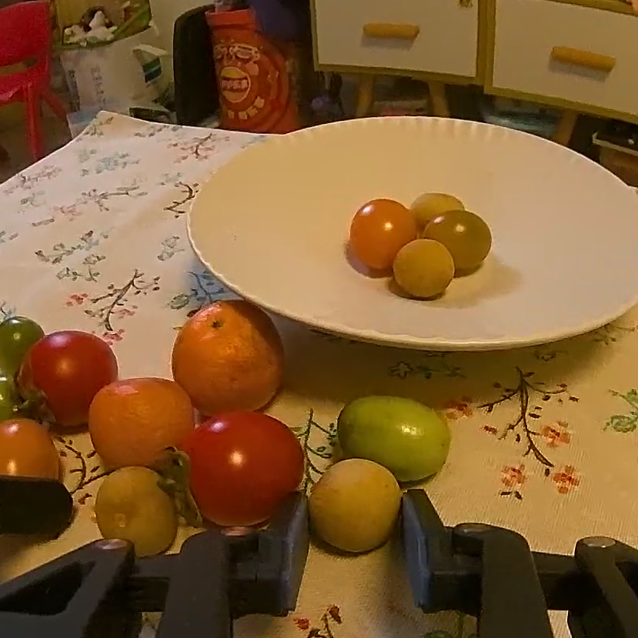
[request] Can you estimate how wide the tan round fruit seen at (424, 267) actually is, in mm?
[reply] 25 millimetres.
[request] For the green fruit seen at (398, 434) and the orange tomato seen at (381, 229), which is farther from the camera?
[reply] The orange tomato.
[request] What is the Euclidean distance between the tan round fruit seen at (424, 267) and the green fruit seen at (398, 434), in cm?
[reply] 9.3 centimetres.
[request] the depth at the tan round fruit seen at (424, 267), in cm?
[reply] 23.7 centimetres.
